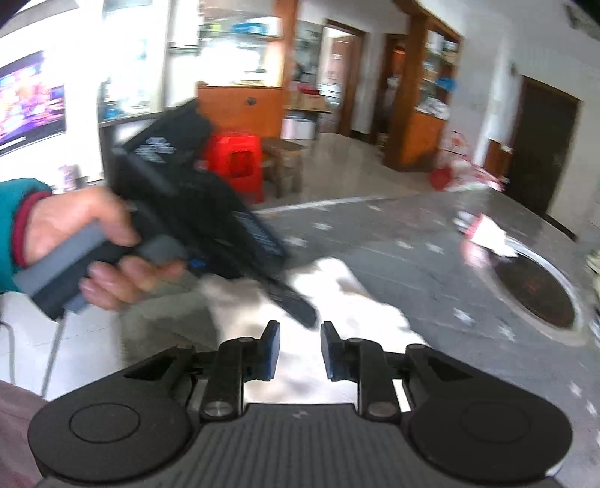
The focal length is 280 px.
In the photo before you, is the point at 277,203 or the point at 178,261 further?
the point at 277,203

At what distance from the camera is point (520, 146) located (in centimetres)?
301.7

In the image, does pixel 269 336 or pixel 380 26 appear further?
pixel 380 26

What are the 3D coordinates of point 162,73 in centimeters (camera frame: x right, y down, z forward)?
(-73.3, -99.3, 110.7)

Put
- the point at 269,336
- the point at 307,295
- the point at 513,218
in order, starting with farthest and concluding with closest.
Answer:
the point at 513,218
the point at 307,295
the point at 269,336

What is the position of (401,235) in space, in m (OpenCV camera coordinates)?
(0.162, -0.038, 0.423)

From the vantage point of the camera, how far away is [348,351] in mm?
93

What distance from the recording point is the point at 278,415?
5.3cm

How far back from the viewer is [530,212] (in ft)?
2.388

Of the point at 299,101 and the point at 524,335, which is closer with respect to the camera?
the point at 524,335

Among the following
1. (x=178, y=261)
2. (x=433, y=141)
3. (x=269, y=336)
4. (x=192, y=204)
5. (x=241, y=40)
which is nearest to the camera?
(x=269, y=336)

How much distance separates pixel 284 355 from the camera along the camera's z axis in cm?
20.2

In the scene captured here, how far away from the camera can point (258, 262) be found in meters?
0.160

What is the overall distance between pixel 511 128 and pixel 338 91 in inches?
119.33

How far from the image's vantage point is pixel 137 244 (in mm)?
150

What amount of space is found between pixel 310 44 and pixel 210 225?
15.831 feet

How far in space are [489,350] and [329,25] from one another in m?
4.942

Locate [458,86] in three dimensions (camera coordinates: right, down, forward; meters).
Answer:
(2.155, -2.355, 2.785)

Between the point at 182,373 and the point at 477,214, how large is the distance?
0.715 metres

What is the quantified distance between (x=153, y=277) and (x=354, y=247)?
27.4cm

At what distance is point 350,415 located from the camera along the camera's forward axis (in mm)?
53

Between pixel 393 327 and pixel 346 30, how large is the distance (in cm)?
509.4

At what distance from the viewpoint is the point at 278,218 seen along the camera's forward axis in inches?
16.27
